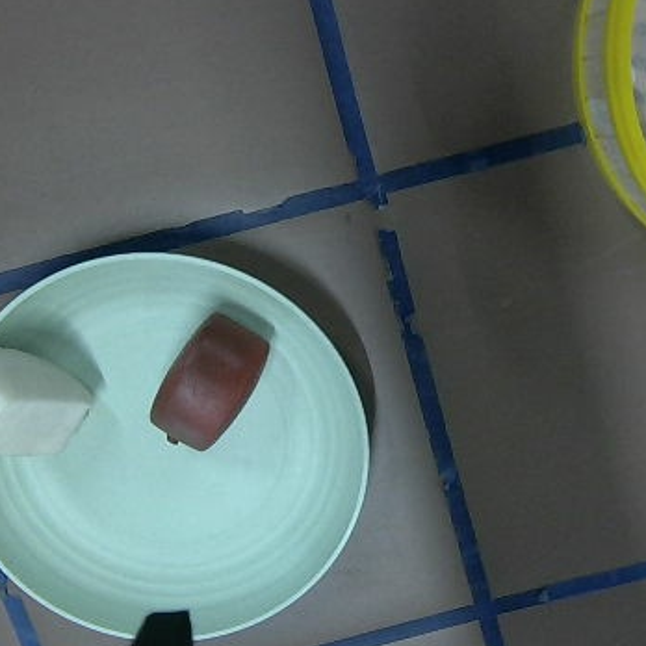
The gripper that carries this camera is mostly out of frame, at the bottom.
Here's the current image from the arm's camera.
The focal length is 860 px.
- distance camera the pale green plate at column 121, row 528
- 44.3 cm
- Which way should I jog the tool to line it up with the pale green plate, left or right?
- left
